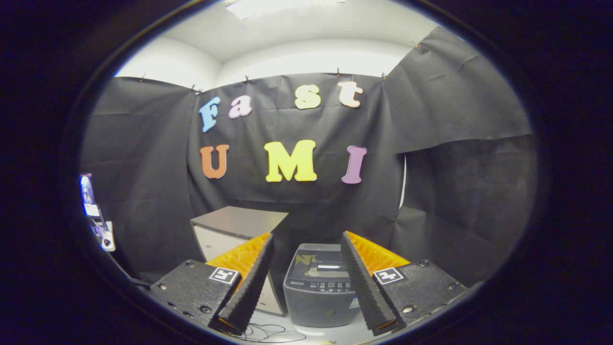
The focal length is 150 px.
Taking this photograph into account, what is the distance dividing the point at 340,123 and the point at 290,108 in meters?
0.38

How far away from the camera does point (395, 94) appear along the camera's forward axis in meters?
0.73

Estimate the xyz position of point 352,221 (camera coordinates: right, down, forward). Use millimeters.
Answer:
(313, 399, 1081)

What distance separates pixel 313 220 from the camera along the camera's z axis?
1.10 meters

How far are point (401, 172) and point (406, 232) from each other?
454 mm

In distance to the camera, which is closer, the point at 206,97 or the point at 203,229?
the point at 203,229

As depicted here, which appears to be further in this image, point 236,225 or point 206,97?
point 206,97

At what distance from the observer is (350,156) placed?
1.01 meters

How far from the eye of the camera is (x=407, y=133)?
698mm

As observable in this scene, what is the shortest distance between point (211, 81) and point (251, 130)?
1005 mm

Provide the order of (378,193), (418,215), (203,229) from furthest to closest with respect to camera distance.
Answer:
(378,193)
(418,215)
(203,229)

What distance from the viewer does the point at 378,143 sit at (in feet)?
3.13

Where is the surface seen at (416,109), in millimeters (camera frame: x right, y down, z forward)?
(531, -372, 566)

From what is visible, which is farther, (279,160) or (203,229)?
(279,160)

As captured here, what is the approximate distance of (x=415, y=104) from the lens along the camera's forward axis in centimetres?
55.8

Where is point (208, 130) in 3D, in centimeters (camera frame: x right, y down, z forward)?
(-91.6, -45.0, 109.5)

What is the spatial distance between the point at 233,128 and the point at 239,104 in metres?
0.24

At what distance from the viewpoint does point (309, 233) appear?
111.9 centimetres

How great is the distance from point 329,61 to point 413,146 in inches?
39.98

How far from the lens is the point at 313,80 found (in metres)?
0.97

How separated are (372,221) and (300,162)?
0.72m

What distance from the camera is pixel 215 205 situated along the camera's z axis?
1125 millimetres

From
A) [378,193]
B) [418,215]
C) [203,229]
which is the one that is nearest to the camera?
[203,229]
